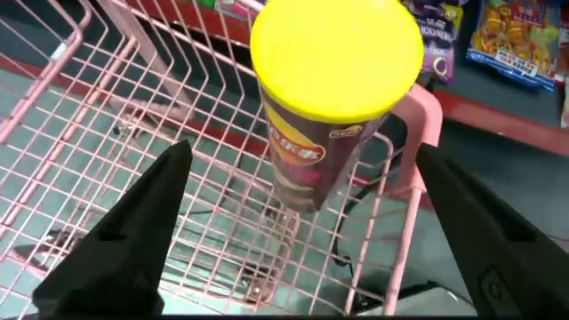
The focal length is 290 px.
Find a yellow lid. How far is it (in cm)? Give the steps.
Pixel: (336, 48)
Opposite edges: (252, 61), (420, 61)
Apparent size = 420 − 252 = 168 px
True size ≈ 6.9 cm
Distance = focal length × true size / apparent size = 290 × 6.9 / 168 = 11.9 cm
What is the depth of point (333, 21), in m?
0.122
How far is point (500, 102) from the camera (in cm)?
49.0
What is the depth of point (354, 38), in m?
0.120
